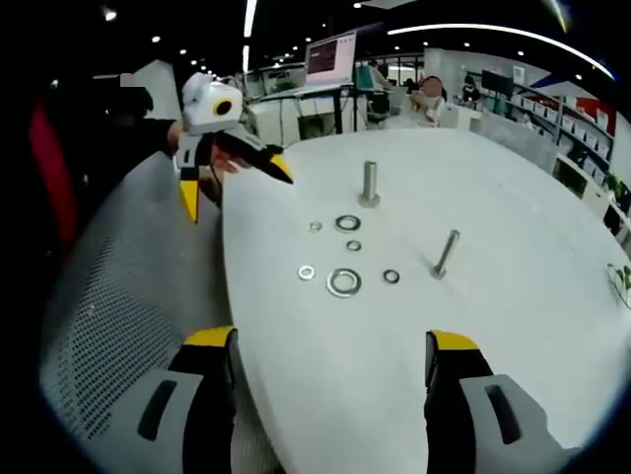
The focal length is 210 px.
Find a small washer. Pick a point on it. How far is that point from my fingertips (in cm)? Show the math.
Where the fingertips would meet: pixel (329, 337), depth ≈ 12.5 cm
Small washer: pixel (347, 222), depth ≈ 28.4 cm
Ahead = object depth − fingertip depth = 28.4 − 12.5 = 15.9 cm
Right of the fingertips ≈ 3.0 cm
Down from the fingertips ≈ -8.7 cm
Distance = √(ahead² + right² + down²) = √(15.9² + 3.0² + (-8.7)²) = 18.4 cm
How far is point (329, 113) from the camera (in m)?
1.949
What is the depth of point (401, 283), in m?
0.203
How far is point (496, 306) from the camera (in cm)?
16.1
